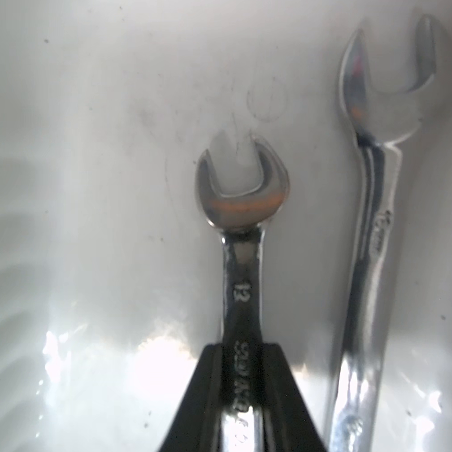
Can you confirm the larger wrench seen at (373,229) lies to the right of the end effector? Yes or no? Yes
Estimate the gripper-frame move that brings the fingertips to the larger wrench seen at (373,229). 0.043 meters right, then 0.039 meters up, then 0.014 meters forward
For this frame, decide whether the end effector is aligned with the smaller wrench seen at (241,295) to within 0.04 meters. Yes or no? Yes
